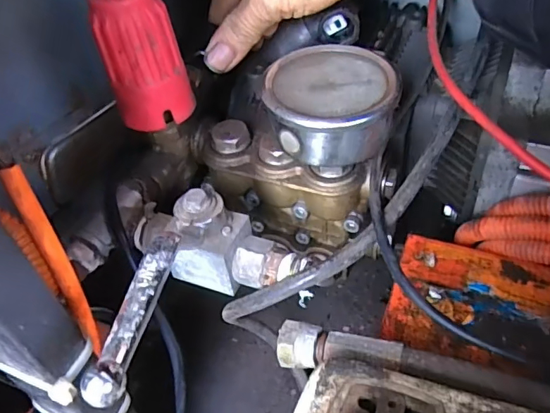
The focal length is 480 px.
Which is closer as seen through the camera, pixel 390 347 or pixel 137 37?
pixel 390 347

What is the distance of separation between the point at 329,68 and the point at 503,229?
0.433 ft

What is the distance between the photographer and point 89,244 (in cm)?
25.7

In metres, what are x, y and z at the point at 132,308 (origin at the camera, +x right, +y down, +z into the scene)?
(-0.050, 0.036, 0.172)

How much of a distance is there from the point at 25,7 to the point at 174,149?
0.15 m

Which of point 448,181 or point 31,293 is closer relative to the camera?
point 31,293

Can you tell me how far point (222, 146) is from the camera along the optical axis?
28.2cm

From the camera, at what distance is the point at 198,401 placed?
323 millimetres

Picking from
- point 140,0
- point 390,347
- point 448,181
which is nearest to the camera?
point 390,347

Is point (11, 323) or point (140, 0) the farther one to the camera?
point (140, 0)

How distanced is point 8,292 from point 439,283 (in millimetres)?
200

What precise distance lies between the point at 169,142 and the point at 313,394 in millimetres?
171

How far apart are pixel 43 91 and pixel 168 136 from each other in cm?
14.7

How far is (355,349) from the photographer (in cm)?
21.5

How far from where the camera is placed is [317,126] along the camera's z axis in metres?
0.21

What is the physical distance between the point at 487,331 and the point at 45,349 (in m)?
0.20

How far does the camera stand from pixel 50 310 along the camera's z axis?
173mm

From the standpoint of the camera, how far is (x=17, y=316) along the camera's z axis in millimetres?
163

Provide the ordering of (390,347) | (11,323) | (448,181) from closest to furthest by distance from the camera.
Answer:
(11,323) < (390,347) < (448,181)

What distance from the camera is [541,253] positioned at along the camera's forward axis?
10.07 inches

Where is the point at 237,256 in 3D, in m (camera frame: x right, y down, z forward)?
(-0.018, 0.025, 0.238)

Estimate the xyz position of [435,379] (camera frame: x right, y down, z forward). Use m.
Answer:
(0.068, 0.073, 0.202)

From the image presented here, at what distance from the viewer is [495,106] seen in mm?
277
